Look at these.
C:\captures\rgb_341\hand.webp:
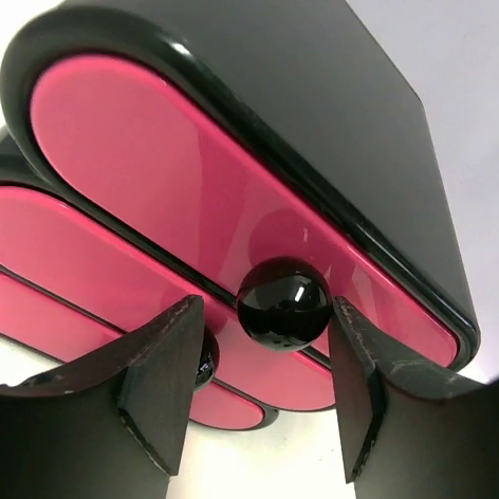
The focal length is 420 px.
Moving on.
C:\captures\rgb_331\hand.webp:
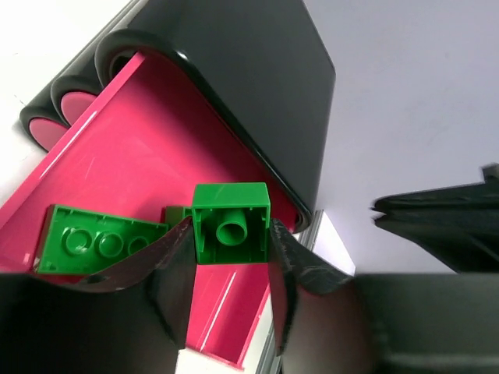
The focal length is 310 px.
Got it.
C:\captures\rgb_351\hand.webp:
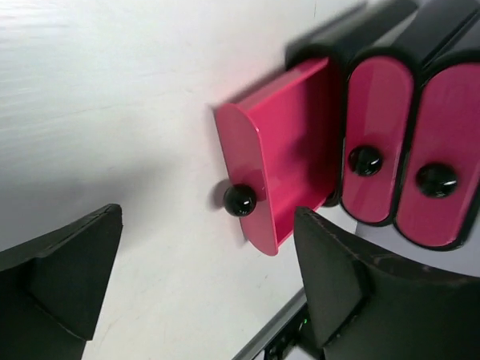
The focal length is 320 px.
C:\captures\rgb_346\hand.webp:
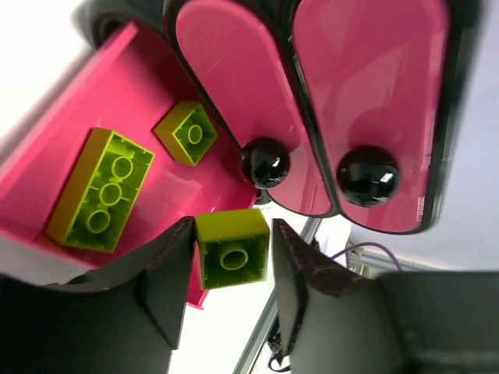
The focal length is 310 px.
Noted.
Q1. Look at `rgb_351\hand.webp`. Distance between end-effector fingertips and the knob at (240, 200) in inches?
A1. 5.1 in.

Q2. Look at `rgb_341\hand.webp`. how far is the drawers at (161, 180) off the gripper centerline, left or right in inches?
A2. Left: 1.1 in.

